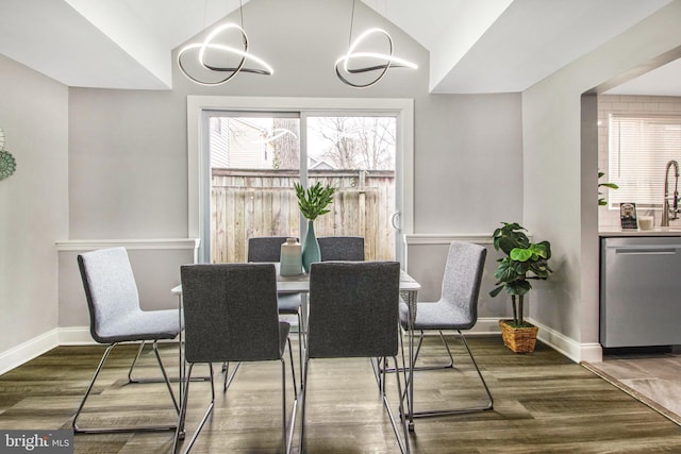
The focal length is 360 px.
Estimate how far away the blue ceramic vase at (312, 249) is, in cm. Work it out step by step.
Opposite edges: (308, 220), (308, 272)
Actual size ≈ 31.5 cm
Apparent size = 272 − 220 = 52 px
Depth = focal length × actual size ÷ apparent size = 360 × 31.5 ÷ 52 = 218.1 cm
